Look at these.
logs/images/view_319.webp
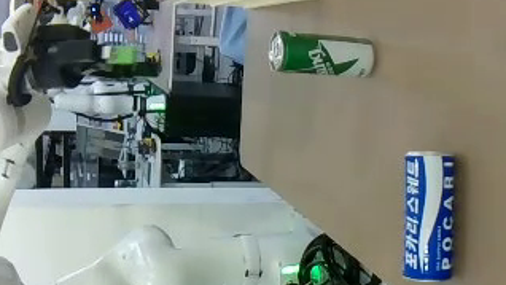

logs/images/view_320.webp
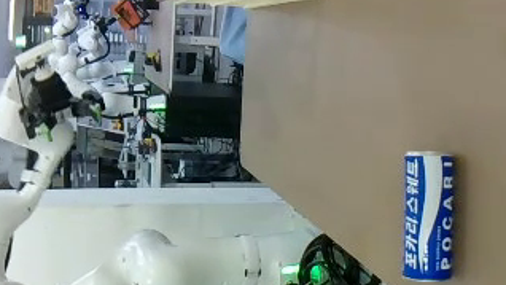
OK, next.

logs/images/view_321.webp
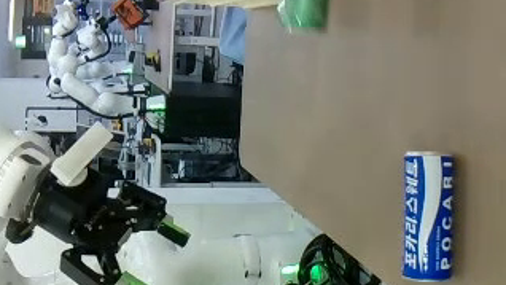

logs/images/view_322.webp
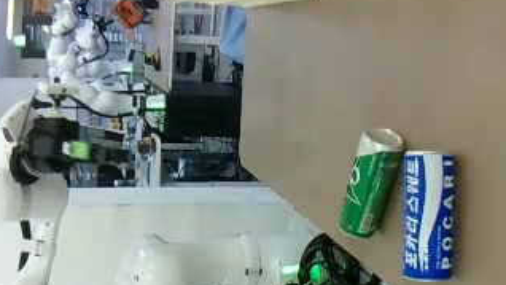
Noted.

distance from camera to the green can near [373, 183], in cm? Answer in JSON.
{"value_cm": 67.9}
